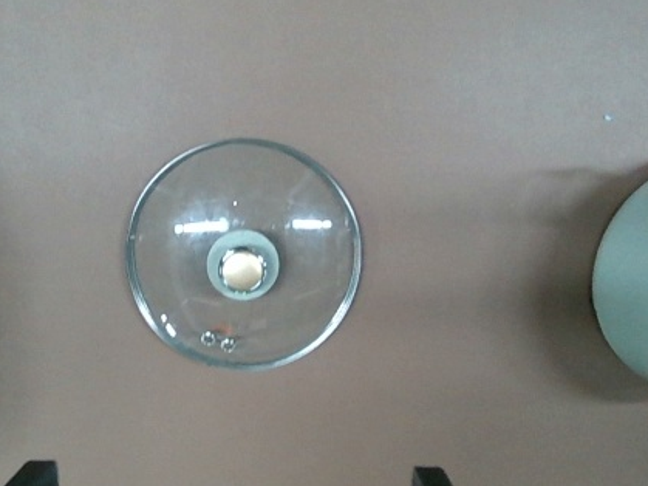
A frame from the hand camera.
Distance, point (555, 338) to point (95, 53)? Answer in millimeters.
558 mm.
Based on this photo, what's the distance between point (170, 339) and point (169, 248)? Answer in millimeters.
96 mm.
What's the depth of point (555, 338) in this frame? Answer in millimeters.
663 mm.
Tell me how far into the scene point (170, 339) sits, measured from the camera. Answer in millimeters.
612 mm.
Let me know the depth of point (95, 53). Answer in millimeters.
570 mm.
